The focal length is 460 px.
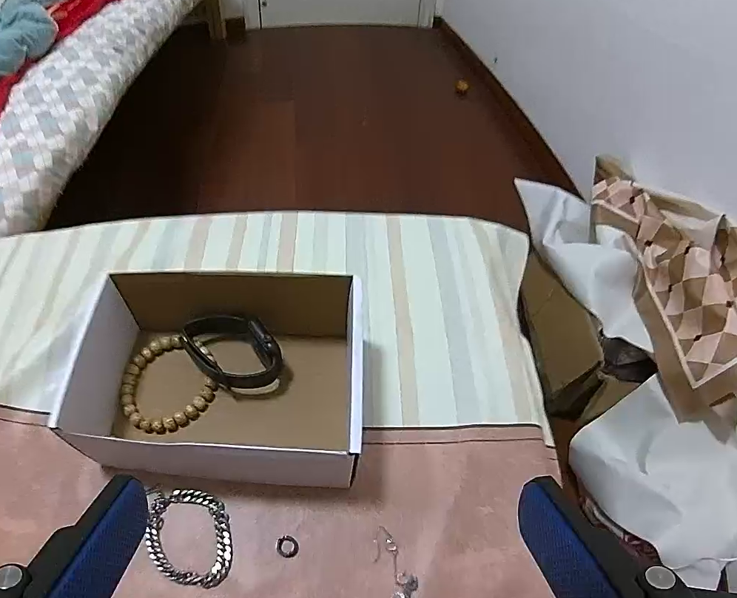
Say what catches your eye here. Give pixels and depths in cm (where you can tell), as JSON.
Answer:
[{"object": "white cardboard box", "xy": [217, 462], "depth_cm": 23.3}, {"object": "silver chain bracelet", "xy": [192, 547]}, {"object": "patterned scarf", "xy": [684, 292], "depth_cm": 62.4}, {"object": "wooden bead bracelet", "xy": [166, 388]}, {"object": "pink cloth", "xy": [447, 477], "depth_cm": 28.3}, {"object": "black band watch", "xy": [236, 358]}]

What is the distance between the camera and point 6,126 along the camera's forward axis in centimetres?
50.0

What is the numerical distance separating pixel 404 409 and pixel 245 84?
157.6 centimetres

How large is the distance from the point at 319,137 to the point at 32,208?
0.946 metres

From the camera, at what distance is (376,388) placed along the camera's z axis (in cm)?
32.1

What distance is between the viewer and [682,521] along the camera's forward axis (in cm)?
48.2

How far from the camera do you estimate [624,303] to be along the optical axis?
71.6 cm

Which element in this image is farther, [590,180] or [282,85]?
[282,85]

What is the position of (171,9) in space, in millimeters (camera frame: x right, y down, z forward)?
(-515, -823, 991)

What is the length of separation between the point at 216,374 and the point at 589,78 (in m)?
1.139

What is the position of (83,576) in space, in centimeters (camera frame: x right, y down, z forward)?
(-5.3, 5.1, 6.1)

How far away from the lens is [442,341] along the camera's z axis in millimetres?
351

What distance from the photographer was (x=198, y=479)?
0.267 m

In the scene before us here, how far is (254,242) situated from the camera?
40.2 centimetres

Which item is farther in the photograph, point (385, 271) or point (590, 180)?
point (590, 180)

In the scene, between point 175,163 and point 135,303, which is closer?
point 135,303

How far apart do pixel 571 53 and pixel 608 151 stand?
1.039 ft

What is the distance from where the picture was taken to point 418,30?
6.599 feet
